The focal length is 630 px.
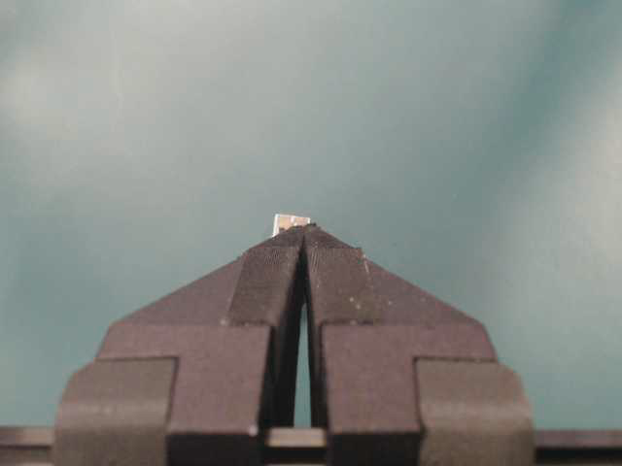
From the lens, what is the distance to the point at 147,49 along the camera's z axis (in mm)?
205

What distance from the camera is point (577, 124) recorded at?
20.9cm

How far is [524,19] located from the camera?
22.1 cm

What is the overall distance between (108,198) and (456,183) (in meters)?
0.108

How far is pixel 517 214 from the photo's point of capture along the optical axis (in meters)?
0.201

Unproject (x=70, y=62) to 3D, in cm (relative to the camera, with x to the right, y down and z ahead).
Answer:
(-7.5, -5.6, 19.9)

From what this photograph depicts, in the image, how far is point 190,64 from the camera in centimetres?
20.4

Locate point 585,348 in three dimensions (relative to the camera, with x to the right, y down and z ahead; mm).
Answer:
(87, 33, 197)

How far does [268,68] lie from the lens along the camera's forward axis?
0.677 feet

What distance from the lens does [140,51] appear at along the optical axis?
204mm

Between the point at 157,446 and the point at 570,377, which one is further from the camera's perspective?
the point at 570,377

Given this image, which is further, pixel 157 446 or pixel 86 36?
pixel 86 36

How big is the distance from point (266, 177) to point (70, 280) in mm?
67

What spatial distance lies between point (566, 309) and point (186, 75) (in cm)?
14.3

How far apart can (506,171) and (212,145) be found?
0.095 meters

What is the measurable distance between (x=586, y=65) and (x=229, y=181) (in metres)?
0.126

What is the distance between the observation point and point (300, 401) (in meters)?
0.177

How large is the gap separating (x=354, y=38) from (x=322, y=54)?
0.044 ft

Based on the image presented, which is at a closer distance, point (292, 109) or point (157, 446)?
point (157, 446)

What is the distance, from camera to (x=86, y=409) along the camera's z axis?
2.65 inches

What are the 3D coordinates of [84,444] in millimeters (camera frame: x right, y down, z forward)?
(-23, 21, 65)
